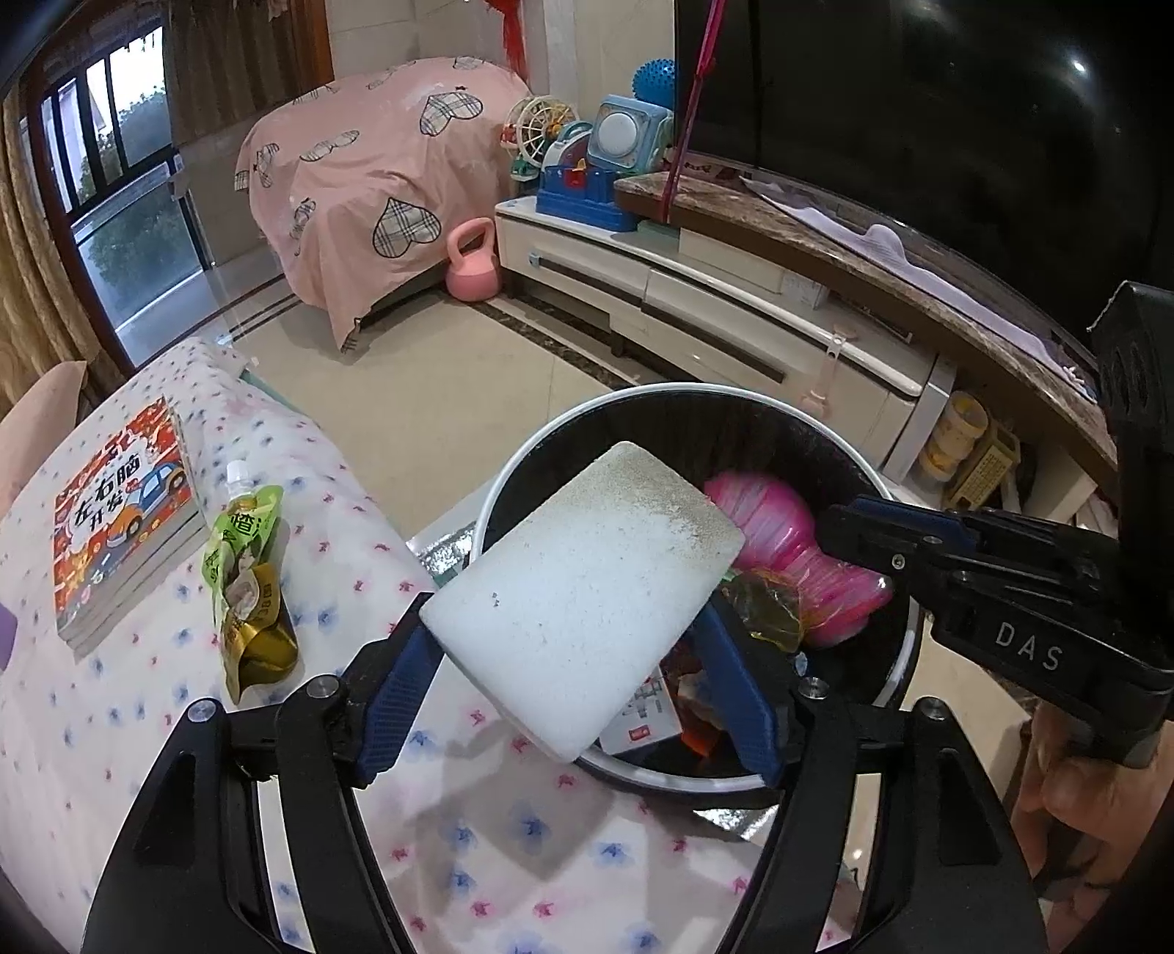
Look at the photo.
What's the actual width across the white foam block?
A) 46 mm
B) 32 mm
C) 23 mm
A)
